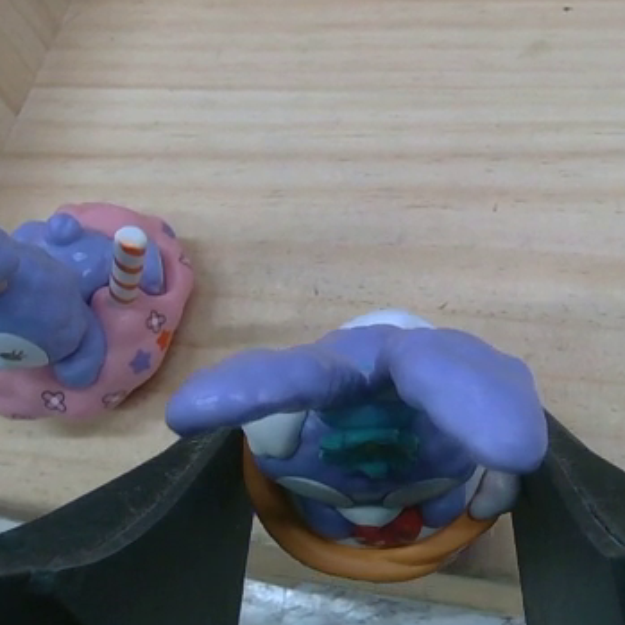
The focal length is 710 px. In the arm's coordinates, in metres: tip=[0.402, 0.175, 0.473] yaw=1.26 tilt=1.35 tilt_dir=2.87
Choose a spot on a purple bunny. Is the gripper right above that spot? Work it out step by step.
Purple bunny: at (391, 418)
Spot straight below the gripper: (405, 450)
Error right in the image ≈ 0.010 m
Error up in the image ≈ -0.019 m (measured parallel to the ground, though from here the point appears above the landing spot)
Image right, in the arm's axes = (cos(yaw), sin(yaw)) = (cos(1.26), sin(1.26)) = (0.306, 0.952)
Image up, in the arm's axes = (-sin(yaw), cos(yaw)) = (-0.952, 0.306)
Move = error right * image right + error up * image up = 0.010 * (0.306, 0.952) + (-0.019) * (-0.952, 0.306) = (0.021, 0.004) m
New position = tip + move = (0.402, 0.175) + (0.021, 0.004) = (0.423, 0.179) m
Distance to move = sqrt(0.021^2 + 0.004^2) = 0.021 m
Lined up (within 0.02 m)? 0.021 >= 0.02, so no
